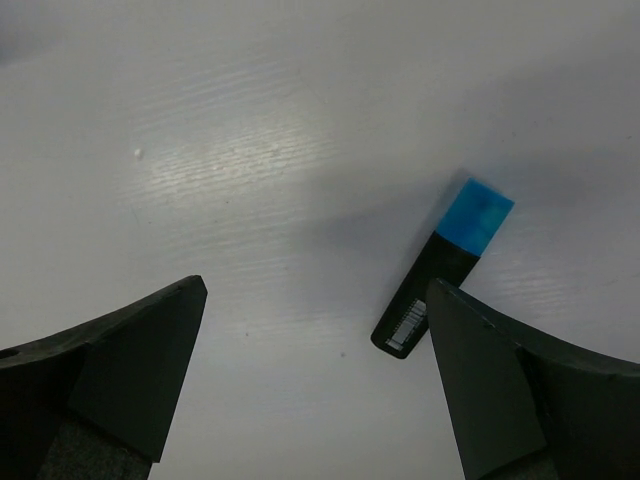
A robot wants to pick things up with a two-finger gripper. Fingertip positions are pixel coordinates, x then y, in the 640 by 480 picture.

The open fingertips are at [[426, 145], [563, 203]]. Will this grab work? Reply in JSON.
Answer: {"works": false, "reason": "slips"}

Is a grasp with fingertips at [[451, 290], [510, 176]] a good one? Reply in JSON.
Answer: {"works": true}

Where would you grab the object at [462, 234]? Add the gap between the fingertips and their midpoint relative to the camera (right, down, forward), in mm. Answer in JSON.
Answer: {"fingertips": [[378, 234], [501, 297]], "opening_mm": 75, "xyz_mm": [60, 16, 212]}

